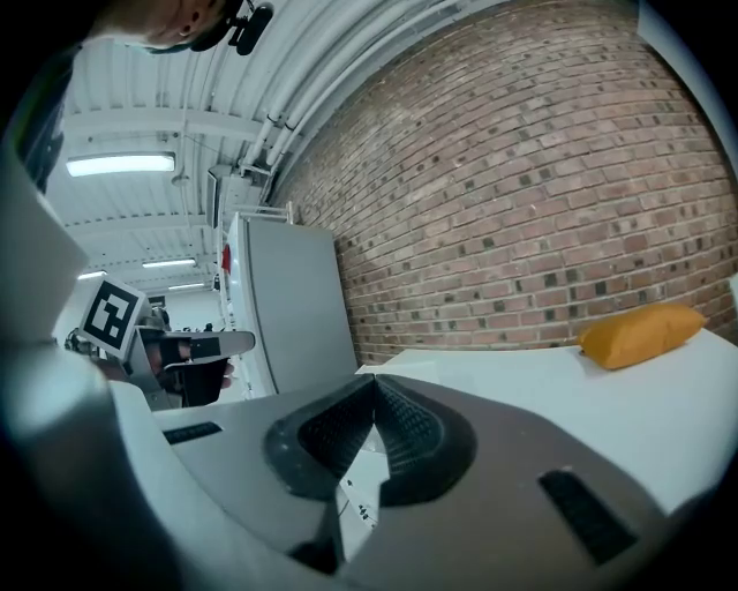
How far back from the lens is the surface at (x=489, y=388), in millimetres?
Along the camera's viewing axis, the surface at (x=489, y=388) is 379 mm out.
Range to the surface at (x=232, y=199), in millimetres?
The surface at (x=232, y=199) lies at roughly 1740 mm from the camera.
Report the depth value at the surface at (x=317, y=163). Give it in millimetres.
The range from the camera to the surface at (x=317, y=163) is 1212 mm.
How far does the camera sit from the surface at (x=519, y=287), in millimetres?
Along the camera's viewing axis, the surface at (x=519, y=287) is 501 mm out.
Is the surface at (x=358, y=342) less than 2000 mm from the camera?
yes
